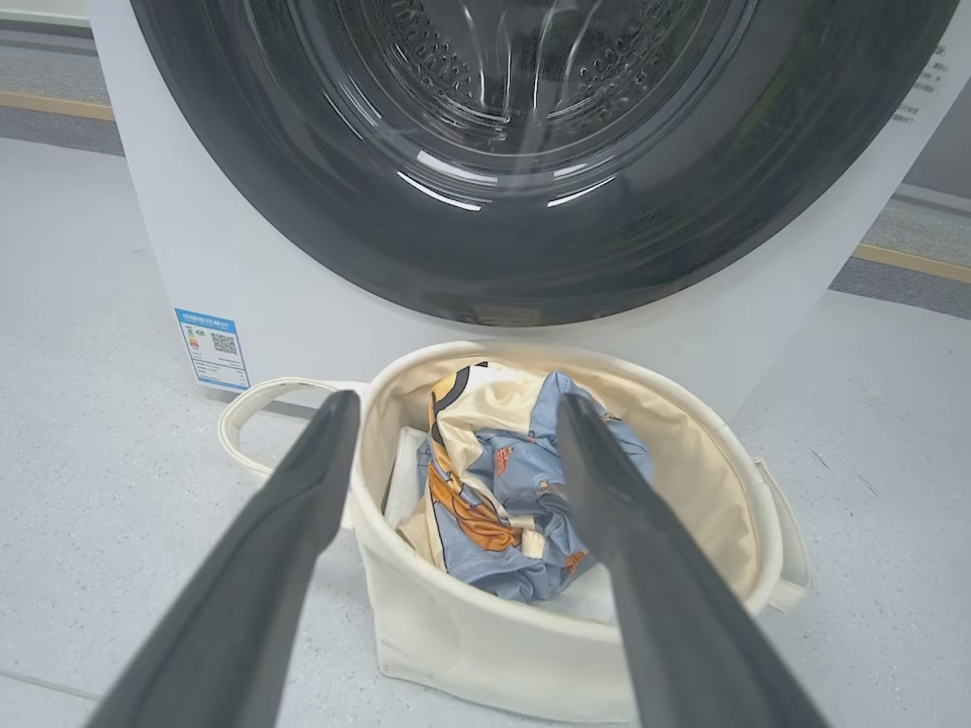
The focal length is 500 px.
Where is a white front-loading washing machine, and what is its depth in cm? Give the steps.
Pixel: (586, 173)
Endpoints: (142, 208), (880, 208)
Size in pixels = 880 − 142 = 738 px
Physical size ≈ 61.0 cm
Distance = focal length × physical size / size in pixels = 500 × 61.0 / 738 = 41.3 cm
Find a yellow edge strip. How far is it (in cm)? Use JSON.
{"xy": [874, 254], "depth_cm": 101.7}
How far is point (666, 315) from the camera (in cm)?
44.0
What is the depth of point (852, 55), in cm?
27.0
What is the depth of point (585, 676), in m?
0.335
